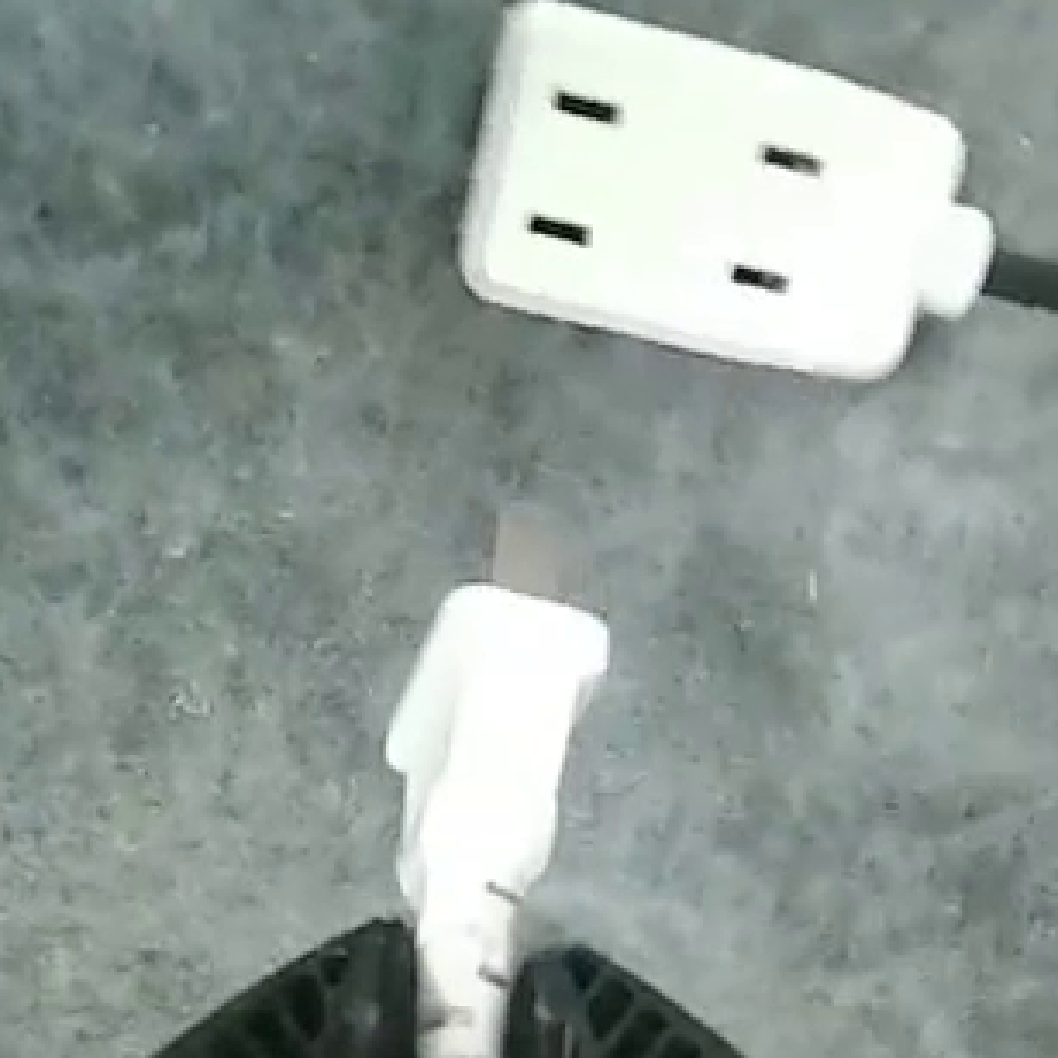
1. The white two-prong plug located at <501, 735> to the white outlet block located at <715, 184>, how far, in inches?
Roughly 2.5 inches
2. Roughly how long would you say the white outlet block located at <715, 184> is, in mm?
Roughly 57 millimetres
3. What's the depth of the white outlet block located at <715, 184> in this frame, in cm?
Roughly 16.0 centimetres
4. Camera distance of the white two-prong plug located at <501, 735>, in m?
Roughly 0.141 metres
